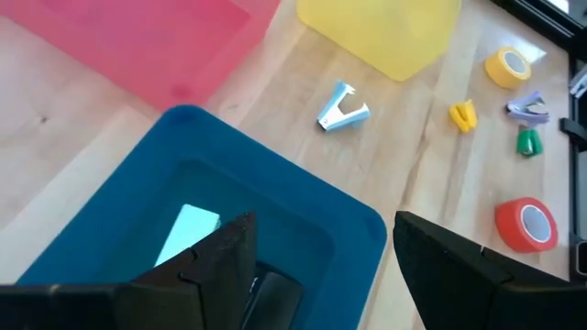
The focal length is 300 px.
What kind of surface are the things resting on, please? A light wooden tabletop
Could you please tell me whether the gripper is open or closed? The gripper is open, with its two fingers apart.
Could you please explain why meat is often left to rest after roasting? Resting helps the meat hold on to its juices when it is cut.
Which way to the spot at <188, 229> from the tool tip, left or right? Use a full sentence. To line up with the spot at <188, 229>, the gripper must shift left.
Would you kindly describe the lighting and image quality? Brightly lit, slightly soft focus
